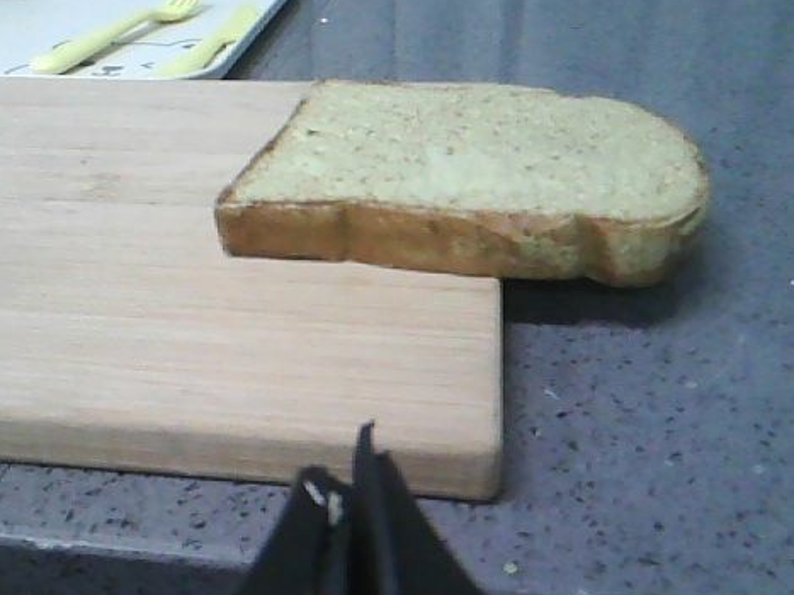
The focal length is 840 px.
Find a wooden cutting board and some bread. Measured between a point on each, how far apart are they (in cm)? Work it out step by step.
Wooden cutting board: at (19, 291), depth: about 24.6 cm
Bread: at (442, 177), depth: about 25.8 cm
Offset in the image plane: about 13.0 cm
Depth offset = 25.8 - 24.6 = 1.2 cm
Straight-line distance = sqrt(offset in the image plane^2 + depth offset^2) = sqrt(13.0^2 + 1.2^2) = 13.1 cm
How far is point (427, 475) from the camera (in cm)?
18.8
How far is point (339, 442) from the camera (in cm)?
18.7
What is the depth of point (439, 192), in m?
0.248
